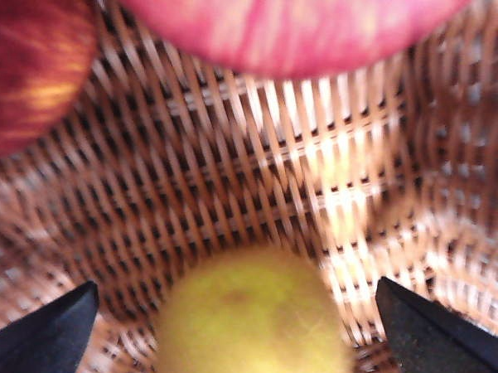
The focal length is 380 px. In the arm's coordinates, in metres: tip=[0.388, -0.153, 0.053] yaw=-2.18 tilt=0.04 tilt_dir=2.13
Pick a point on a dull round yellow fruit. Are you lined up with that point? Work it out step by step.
Dull round yellow fruit: at (253, 332)
Going straight down, the gripper lands at: (242, 289)
Error right in the image ≈ 0.003 m
Error up in the image ≈ 0.007 m (as if seen from straight overhead; perspective puts the point's pixel below the landing spot)
Image right, in the arm's axes = (cos(yaw), sin(yaw)) = (cos(-2.18), sin(-2.18)) = (-0.572, -0.820)
Image up, in the arm's axes = (-sin(yaw), cos(yaw)) = (0.820, -0.572)
Move = error right * image right + error up * image up = 0.003 * (-0.572, -0.820) + 0.007 * (0.820, -0.572) = (0.004, -0.006) m
New position = tip + move = (0.388, -0.153) + (0.004, -0.006) = (0.392, -0.159) m
Distance to move = sqrt(0.004^2 + (-0.006)^2) = 0.007 m
Lined up (within 0.02 m)? 0.007 < 0.02, so yes
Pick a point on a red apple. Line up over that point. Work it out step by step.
Red apple: at (299, 28)
Going straight down, the gripper lands at: (242, 289)
Error right in the image ≈ 0.009 m
Error up in the image ≈ 0.077 m
Image right, in the arm's axes = (cos(yaw), sin(yaw)) = (cos(-2.18), sin(-2.18)) = (-0.572, -0.820)
Image up, in the arm's axes = (-sin(yaw), cos(yaw)) = (0.820, -0.572)
Move = error right * image right + error up * image up = 0.009 * (-0.572, -0.820) + 0.077 * (0.820, -0.572) = (0.058, -0.051) m
New position = tip + move = (0.388, -0.153) + (0.058, -0.051) = (0.446, -0.204) m
Distance to move = sqrt(0.058^2 + (-0.051)^2) = 0.077 m
Lined up to begin with (within 0.02 m)? 0.077 >= 0.02, so no
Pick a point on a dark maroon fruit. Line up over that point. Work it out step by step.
Dark maroon fruit: at (17, 70)
Going straight down, the gripper lands at: (242, 289)
Error right in the image ≈ -0.039 m
Error up in the image ≈ 0.070 m
Image right, in the arm's axes = (cos(yaw), sin(yaw)) = (cos(-2.18), sin(-2.18)) = (-0.572, -0.820)
Image up, in the arm's axes = (-sin(yaw), cos(yaw)) = (0.820, -0.572)
Move = error right * image right + error up * image up = -0.039 * (-0.572, -0.820) + 0.070 * (0.820, -0.572) = (0.080, -0.008) m
New position = tip + move = (0.388, -0.153) + (0.080, -0.008) = (0.468, -0.161) m
Distance to move = sqrt(0.080^2 + (-0.008)^2) = 0.080 m
Lined up to begin with (within 0.02 m)? 0.080 >= 0.02, so no
